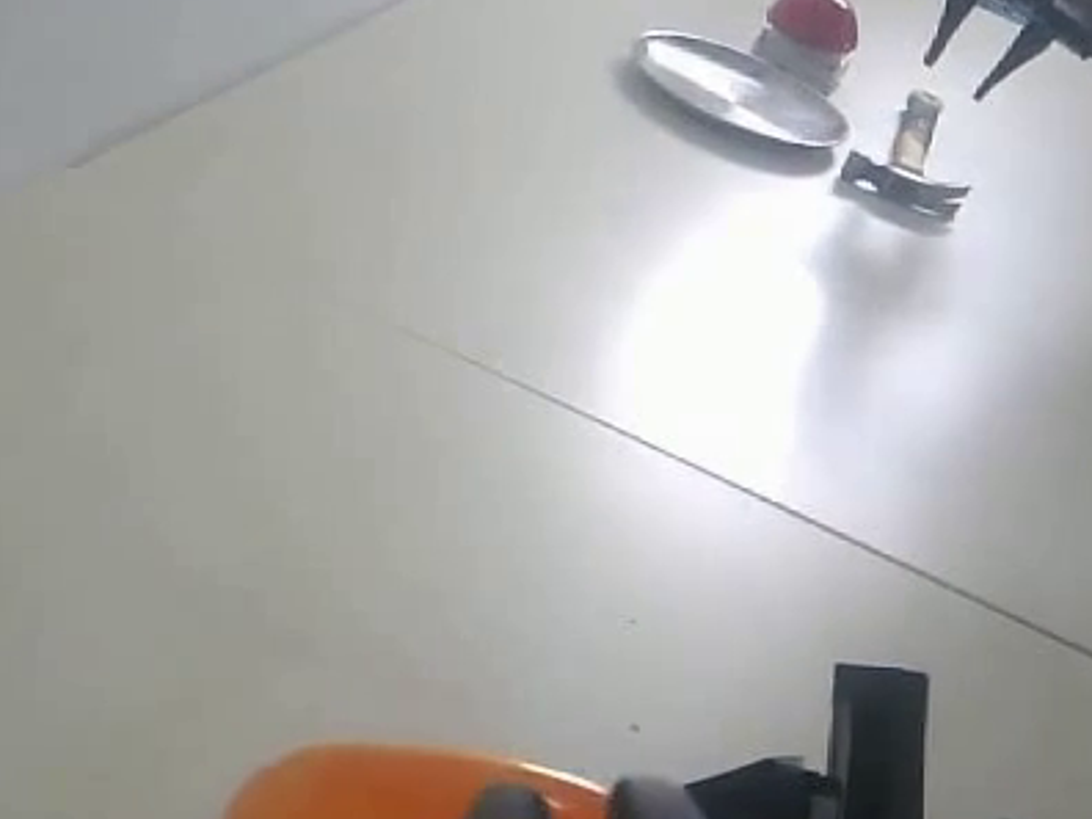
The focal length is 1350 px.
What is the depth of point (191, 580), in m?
0.522
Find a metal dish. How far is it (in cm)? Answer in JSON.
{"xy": [715, 81], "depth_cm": 101.8}
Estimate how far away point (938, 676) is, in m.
0.613
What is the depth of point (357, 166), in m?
0.795
